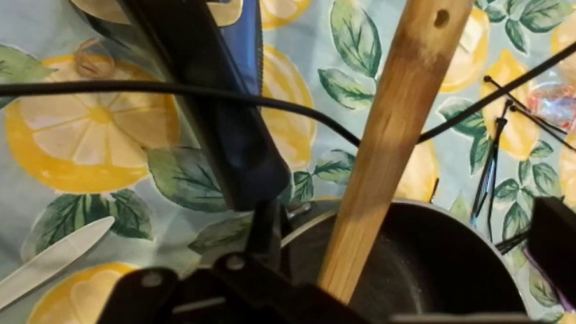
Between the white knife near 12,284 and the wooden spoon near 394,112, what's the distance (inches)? 7.6
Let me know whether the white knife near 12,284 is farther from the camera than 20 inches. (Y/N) N
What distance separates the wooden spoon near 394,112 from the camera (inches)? 6.5
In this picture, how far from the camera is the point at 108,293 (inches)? 9.6
